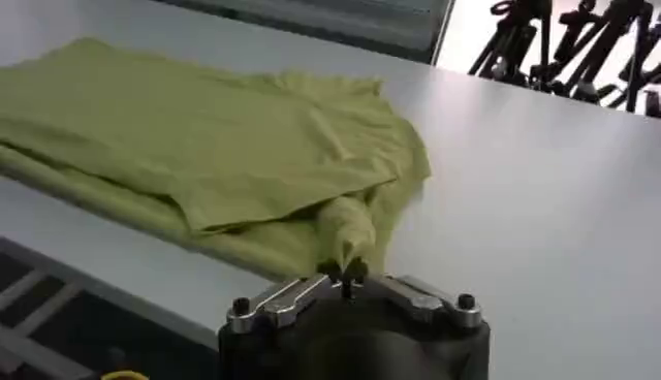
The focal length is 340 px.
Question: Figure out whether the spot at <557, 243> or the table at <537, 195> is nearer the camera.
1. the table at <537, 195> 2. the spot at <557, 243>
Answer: 2

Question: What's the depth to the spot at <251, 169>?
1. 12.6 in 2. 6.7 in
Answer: 1

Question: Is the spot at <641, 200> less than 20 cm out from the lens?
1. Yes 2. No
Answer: 2

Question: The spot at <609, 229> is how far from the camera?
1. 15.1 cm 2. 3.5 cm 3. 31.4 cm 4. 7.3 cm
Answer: 3

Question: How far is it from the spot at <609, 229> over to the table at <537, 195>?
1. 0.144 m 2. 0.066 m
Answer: 2

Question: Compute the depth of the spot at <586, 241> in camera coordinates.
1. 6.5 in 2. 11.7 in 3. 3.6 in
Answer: 2

